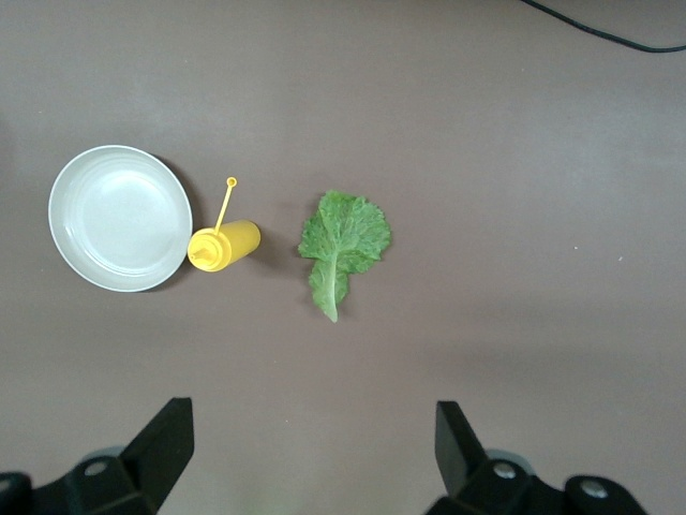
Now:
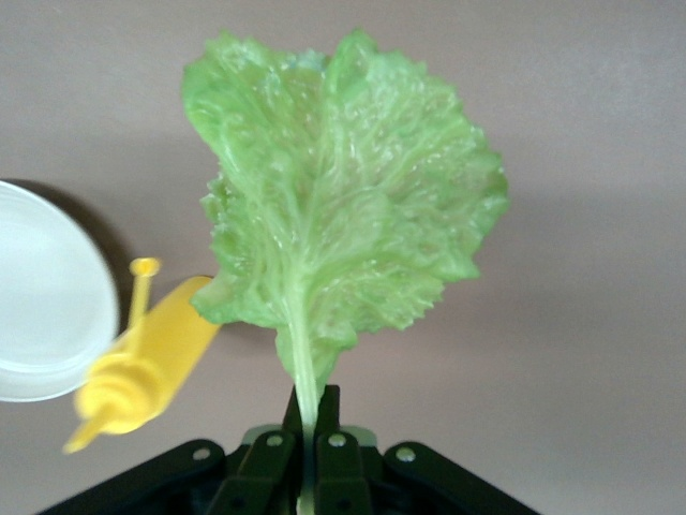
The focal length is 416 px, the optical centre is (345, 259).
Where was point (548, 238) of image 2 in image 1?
[460, 211]
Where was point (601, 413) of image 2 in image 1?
[499, 331]
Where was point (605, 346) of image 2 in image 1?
[499, 283]
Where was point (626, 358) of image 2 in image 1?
[513, 293]
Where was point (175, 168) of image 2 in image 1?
[246, 156]
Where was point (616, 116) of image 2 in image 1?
[497, 142]
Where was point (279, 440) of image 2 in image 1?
on the gripper
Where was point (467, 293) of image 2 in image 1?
[412, 242]
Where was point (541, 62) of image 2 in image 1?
[453, 110]
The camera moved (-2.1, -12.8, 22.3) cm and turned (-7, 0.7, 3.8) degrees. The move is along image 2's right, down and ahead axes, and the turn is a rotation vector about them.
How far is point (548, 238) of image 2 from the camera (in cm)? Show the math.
In image 1: (460, 211)
Lens distortion: small
Without the rotation = (460, 211) rotated by (7, -0.7, -3.8) degrees = (452, 151)
Disparity in x = 452 - 548 = -96 px
Pixels from centre = 452 - 345 = 107 px
Depth = (focal length * move right - pixels from centre * move ahead) / disparity = (416 * (-2.1) - 107 * 22.3) / (-96) = (-873.6 - 2386.1) / (-96) = -3259.7 / (-96) = 34.0 cm
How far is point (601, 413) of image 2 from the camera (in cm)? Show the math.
In image 1: (499, 331)
Lens distortion: small
Without the rotation = (499, 331) rotated by (7, -0.7, -3.8) degrees = (494, 269)
Disparity in y = 269 - 413 = -144 px
Pixels from centre = 269 - 259 = 10 px
Depth = (focal length * move down - pixels from centre * move ahead) / disparity = (416 * (-12.8) - 10 * 22.3) / (-144) = (-5324.8 - 223) / (-144) = -5547.8 / (-144) = 38.5 cm
